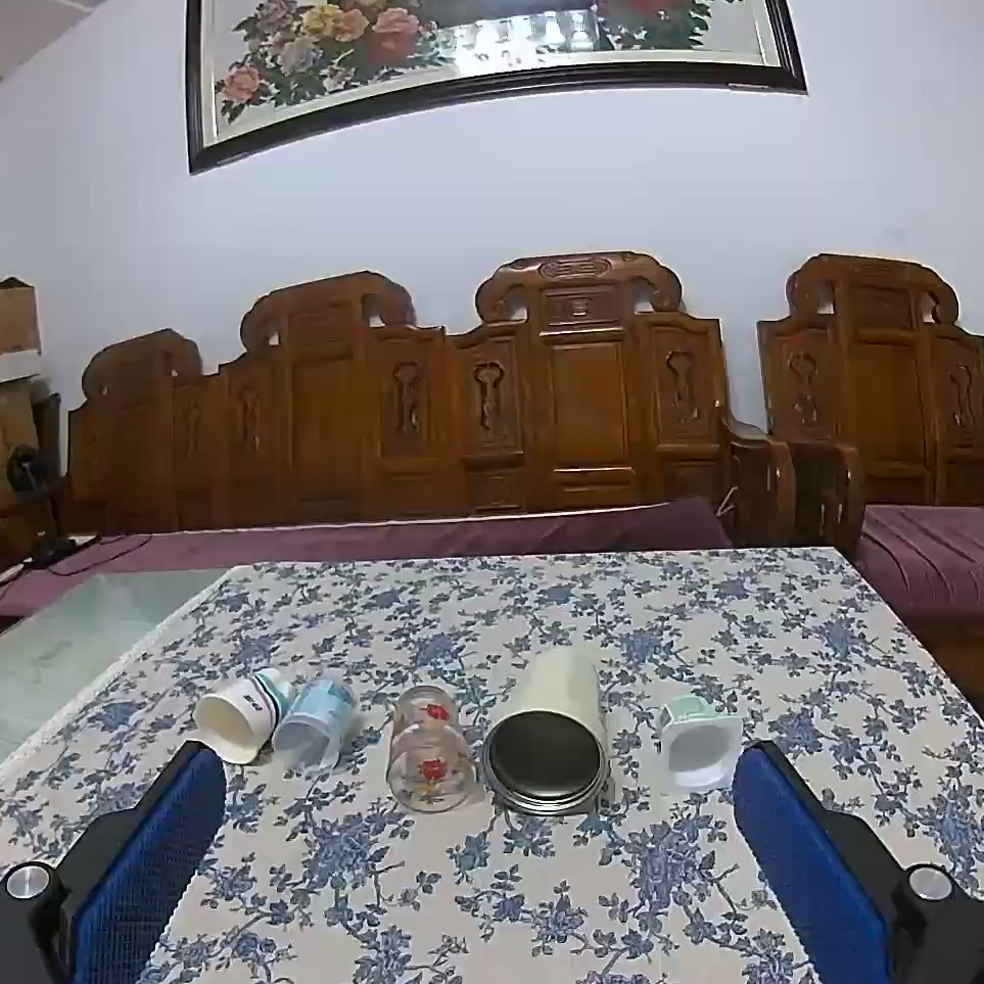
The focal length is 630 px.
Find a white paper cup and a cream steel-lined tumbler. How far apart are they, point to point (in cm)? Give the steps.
White paper cup: pixel (240, 711), depth: about 51.1 cm
Cream steel-lined tumbler: pixel (552, 735), depth: about 46.6 cm
Offset across the image: about 26.2 cm
Depth offset = 51.1 - 46.6 = 4.5 cm
Distance = sqrt(offset across the image^2 + depth offset^2) = sqrt(26.2^2 + 4.5^2) = 26.6 cm
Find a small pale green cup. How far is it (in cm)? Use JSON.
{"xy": [700, 742], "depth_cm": 43.5}
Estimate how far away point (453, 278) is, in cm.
153.7
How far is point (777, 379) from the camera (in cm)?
140.6
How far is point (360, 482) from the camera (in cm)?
166.4
